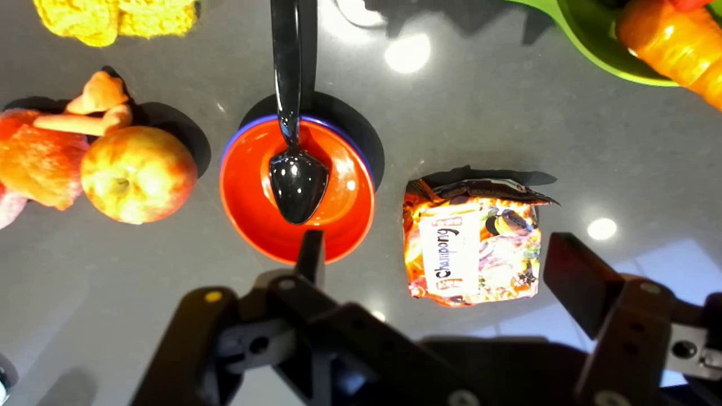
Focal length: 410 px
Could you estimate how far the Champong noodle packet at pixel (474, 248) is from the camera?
39.5 cm
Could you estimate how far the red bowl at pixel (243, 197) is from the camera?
38.9 cm
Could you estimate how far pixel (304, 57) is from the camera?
34.9 cm
